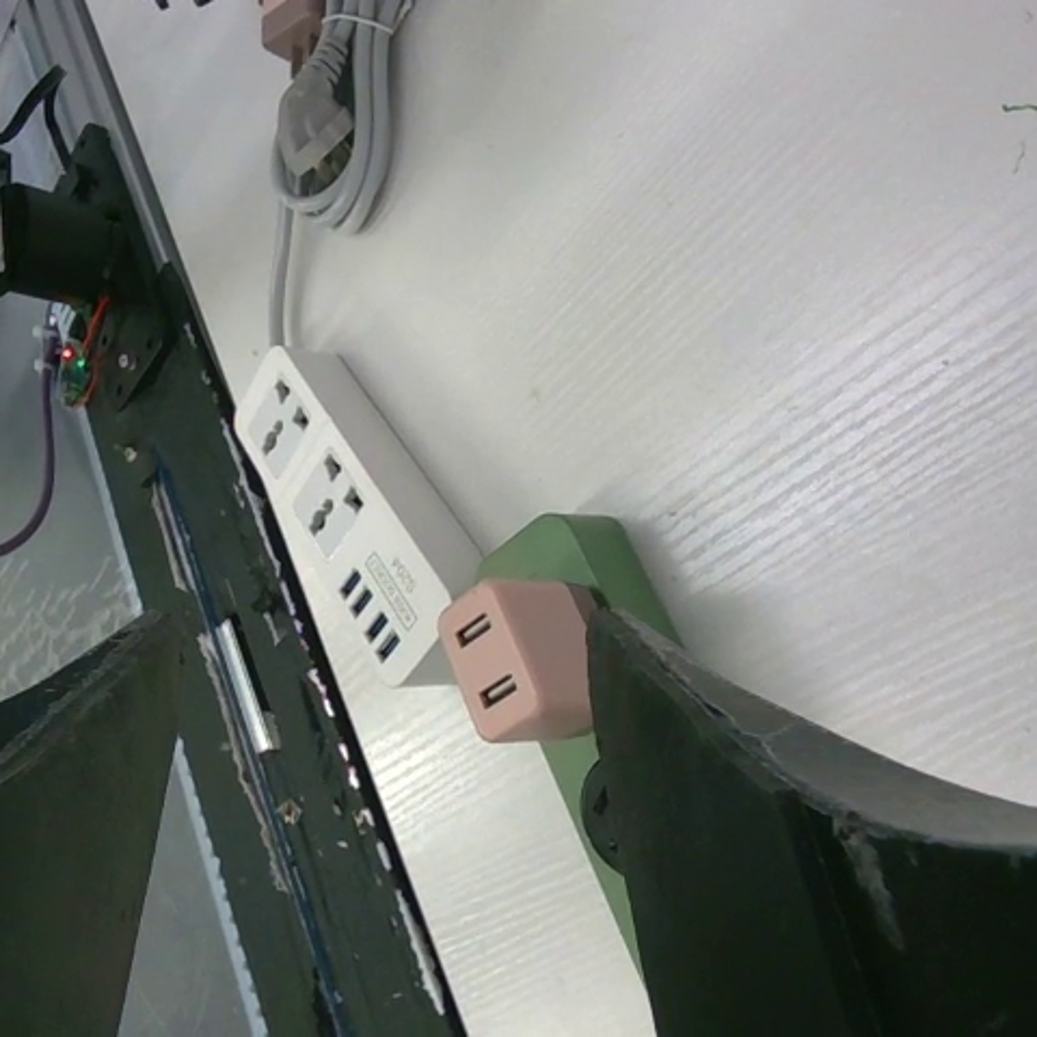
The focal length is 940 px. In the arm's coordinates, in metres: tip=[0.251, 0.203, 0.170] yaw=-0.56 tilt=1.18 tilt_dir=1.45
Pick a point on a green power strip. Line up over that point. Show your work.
Green power strip: at (569, 549)
Spot straight below the gripper: (795, 624)
Offset right in the image ≈ -0.057 m
Offset up in the image ≈ 0.022 m
Image right, in the arm's axes = (cos(yaw), sin(yaw)) = (cos(-0.56), sin(-0.56)) = (0.847, -0.531)
Image up, in the arm's axes = (-sin(yaw), cos(yaw)) = (0.531, 0.847)
Move = offset right · image right + offset up · image up = -0.057 · (0.847, -0.531) + 0.022 · (0.531, 0.847) = (-0.037, 0.049) m
Goal = tip + move = (0.251, 0.203) + (-0.037, 0.049) = (0.214, 0.252) m
Distance to move = √((-0.037)² + 0.049²) = 0.061 m
Lined up before moving (within 0.02 m)? 0.061 ≥ 0.02, so no
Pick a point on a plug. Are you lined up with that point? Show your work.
Plug: at (513, 625)
Spot straight below the gripper: (795, 624)
Offset right in the image ≈ -0.044 m
Offset up in the image ≈ 0.000 m
Image right, in the arm's axes = (cos(yaw), sin(yaw)) = (cos(-0.56), sin(-0.56)) = (0.847, -0.531)
Image up, in the arm's axes = (-sin(yaw), cos(yaw)) = (0.531, 0.847)
Move = offset right · image right + offset up · image up = -0.044 · (0.847, -0.531) + 0.000 · (0.531, 0.847) = (-0.037, 0.023) m
Goal = tip + move = (0.251, 0.203) + (-0.037, 0.023) = (0.214, 0.226) m
Distance to move = √((-0.037)² + 0.023²) = 0.044 m
Lined up (within 0.02 m)? 0.044 ≥ 0.02, so no
